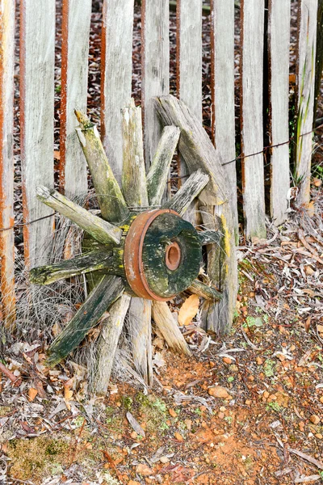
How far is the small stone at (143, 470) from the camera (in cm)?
275.2
